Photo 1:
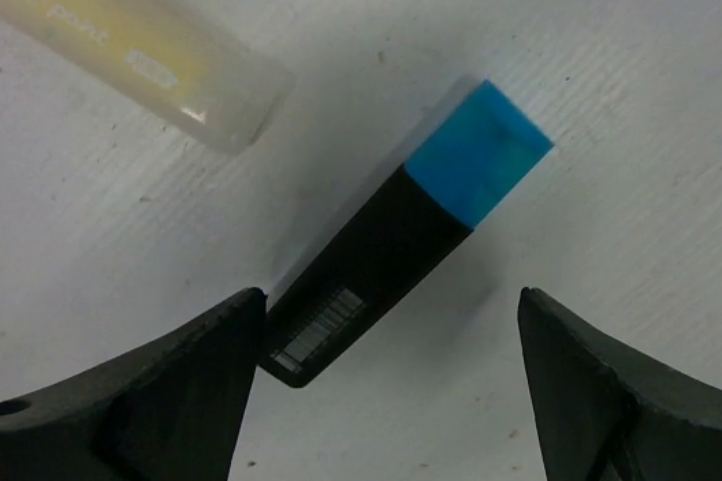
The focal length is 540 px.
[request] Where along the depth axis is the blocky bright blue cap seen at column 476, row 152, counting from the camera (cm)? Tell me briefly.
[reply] It's 13.8 cm away.
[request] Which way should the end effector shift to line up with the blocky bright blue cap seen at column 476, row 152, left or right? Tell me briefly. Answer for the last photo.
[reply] From what I can see, right.
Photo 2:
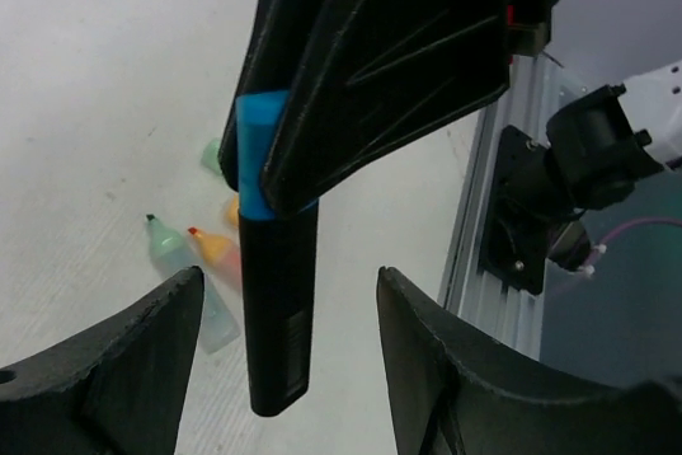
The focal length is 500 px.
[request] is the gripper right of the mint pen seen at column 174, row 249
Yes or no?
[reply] yes
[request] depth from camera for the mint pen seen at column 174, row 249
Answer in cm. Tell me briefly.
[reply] Its depth is about 33.0 cm.
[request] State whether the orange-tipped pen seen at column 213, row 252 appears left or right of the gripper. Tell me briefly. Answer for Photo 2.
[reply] The answer is left.
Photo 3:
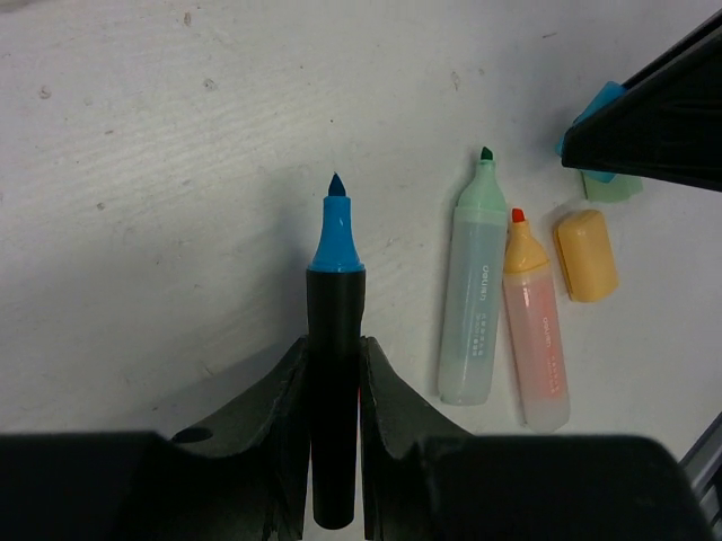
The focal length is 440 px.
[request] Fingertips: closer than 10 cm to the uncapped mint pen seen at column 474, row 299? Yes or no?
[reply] yes
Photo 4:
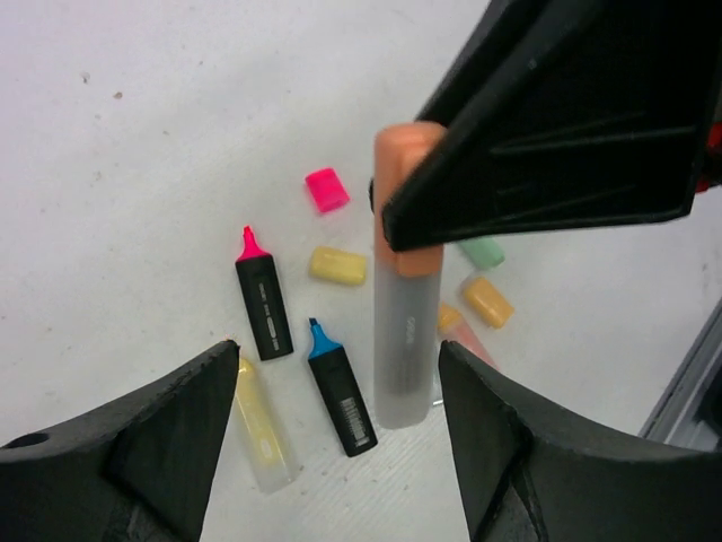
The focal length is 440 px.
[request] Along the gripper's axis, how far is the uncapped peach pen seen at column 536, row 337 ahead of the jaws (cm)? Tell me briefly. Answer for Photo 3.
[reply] 2.5 cm ahead.
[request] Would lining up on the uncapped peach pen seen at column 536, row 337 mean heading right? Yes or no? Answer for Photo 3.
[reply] yes
